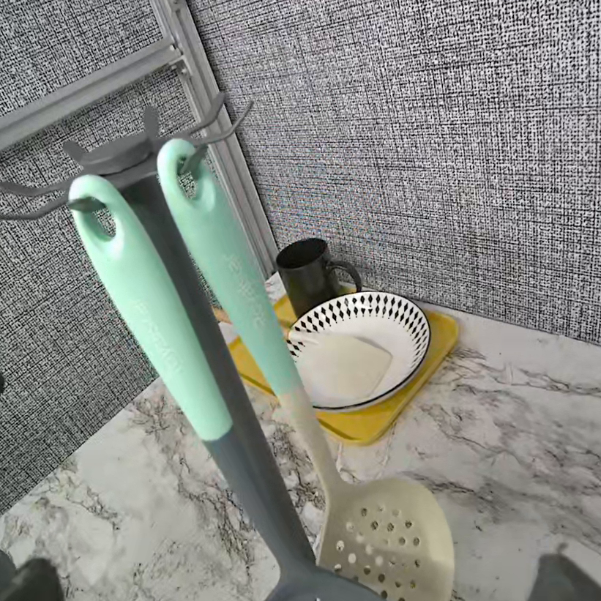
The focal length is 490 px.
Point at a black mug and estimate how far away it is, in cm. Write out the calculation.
Location: (302, 263)
Edges: (302, 240), (329, 300)
Span in the image = sqrt((329 - 302)^2 + (300 - 240)^2) = 66 px
Real span: about 10.1 cm
Distance from the camera = focal length * real span / span in the image = 490 * 10.1 / 66 = 75.0 cm
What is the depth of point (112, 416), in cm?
84.4
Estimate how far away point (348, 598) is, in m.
0.277
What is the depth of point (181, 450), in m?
0.668
